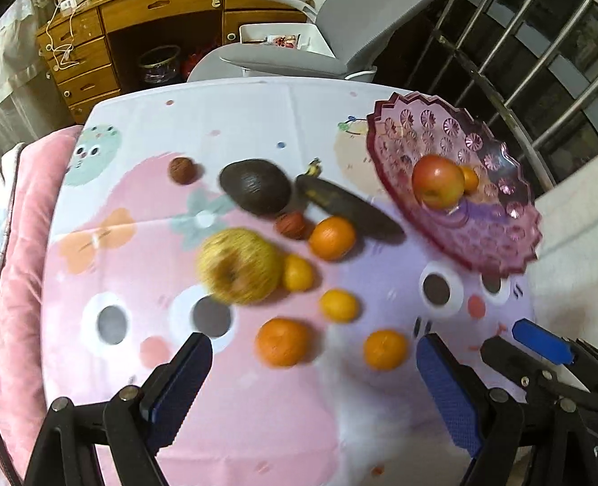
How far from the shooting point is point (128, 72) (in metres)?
0.968

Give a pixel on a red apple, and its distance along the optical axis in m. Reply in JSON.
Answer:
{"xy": [438, 181], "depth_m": 0.280}

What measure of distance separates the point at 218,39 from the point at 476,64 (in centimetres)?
122.8

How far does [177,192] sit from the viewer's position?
11.63 inches

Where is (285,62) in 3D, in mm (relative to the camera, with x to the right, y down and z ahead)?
(-26, -311, 403)

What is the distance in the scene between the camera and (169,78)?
3.725 feet

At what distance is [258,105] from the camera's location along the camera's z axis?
14.44 inches

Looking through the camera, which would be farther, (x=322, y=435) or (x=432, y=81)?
(x=432, y=81)

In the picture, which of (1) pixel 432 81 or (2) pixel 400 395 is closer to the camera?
(2) pixel 400 395

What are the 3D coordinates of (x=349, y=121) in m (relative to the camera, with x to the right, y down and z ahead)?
(0.073, -0.182, 0.377)

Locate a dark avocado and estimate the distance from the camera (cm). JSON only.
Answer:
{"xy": [255, 187], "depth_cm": 25.7}

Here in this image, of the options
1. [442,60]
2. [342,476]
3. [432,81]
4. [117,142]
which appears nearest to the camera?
[342,476]

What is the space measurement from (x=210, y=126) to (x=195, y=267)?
0.197 m

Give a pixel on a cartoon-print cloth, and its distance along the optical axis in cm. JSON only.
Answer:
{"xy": [241, 407], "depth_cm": 21.8}

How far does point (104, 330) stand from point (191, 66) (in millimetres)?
1406

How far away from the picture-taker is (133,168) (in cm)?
30.1

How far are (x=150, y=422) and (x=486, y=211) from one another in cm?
43.4

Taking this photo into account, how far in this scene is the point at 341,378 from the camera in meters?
0.240

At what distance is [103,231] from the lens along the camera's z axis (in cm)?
26.4

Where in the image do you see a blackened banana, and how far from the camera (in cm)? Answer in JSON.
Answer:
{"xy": [349, 210], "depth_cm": 26.0}

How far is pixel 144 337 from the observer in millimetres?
230

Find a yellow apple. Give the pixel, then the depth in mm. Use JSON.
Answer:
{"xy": [241, 266], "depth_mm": 216}

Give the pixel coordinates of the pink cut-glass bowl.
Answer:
[501, 209]
